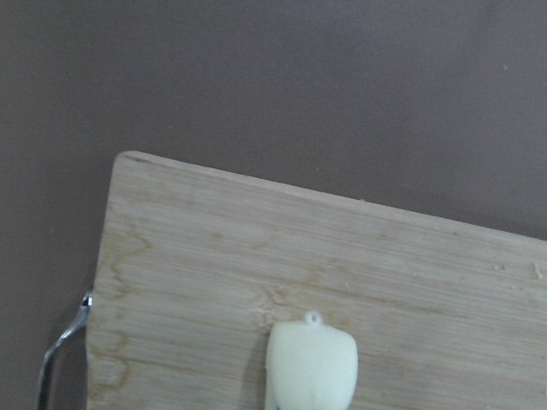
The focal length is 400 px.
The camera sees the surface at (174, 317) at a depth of eighteen centimetres.
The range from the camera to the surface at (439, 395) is nineteen centimetres.
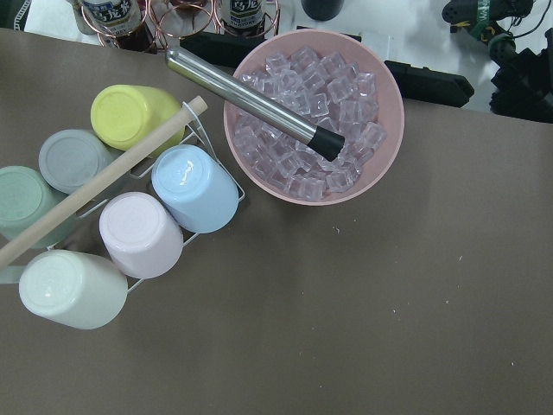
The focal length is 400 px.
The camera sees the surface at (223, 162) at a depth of fifty-two centimetres.
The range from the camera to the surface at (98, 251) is fifty centimetres.
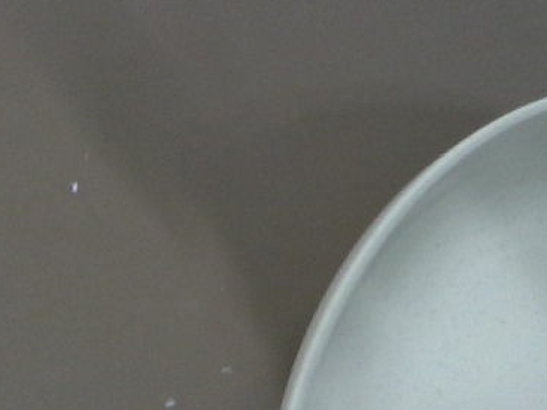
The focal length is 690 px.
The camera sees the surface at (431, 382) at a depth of nineteen centimetres.
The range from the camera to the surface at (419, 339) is nineteen centimetres.
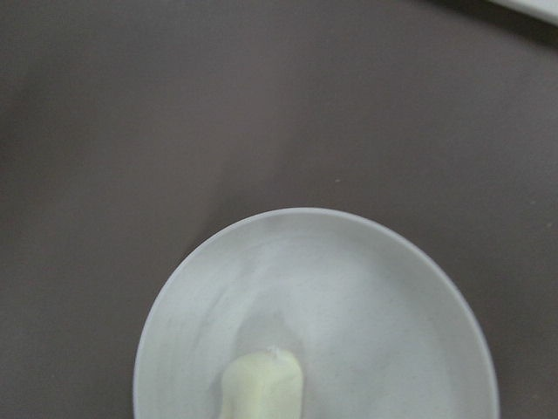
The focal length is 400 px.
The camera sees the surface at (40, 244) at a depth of thirty-two centimetres.
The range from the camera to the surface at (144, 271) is twenty-nine centimetres.
